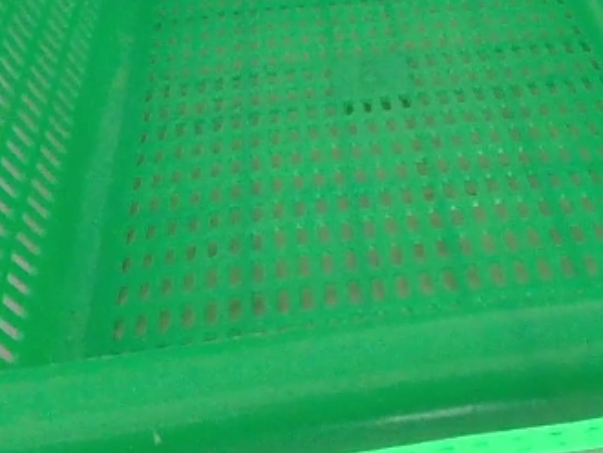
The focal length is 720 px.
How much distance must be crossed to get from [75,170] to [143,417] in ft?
0.574

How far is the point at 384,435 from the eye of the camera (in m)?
0.076

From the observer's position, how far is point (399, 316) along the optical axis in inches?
3.15

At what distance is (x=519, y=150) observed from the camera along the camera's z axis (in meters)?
0.230

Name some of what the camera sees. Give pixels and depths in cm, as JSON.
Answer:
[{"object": "green basket", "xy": [338, 362], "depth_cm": 7.5}]

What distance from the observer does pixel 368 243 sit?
210 millimetres

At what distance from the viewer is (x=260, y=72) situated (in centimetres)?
27.8

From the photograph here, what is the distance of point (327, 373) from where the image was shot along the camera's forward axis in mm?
74

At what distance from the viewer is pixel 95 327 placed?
0.203 meters

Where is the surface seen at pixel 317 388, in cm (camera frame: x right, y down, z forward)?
(0.2, 1.7, 7.4)

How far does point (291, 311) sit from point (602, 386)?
12.9 centimetres

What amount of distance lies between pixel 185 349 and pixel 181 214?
15.0cm

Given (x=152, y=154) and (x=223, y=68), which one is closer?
(x=152, y=154)

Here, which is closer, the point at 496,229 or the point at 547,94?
the point at 496,229

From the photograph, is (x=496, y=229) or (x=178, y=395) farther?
(x=496, y=229)

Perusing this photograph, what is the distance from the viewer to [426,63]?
0.884 ft

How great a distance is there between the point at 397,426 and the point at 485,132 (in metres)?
0.179

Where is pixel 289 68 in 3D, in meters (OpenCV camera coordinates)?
(-0.004, -0.059, 0.277)
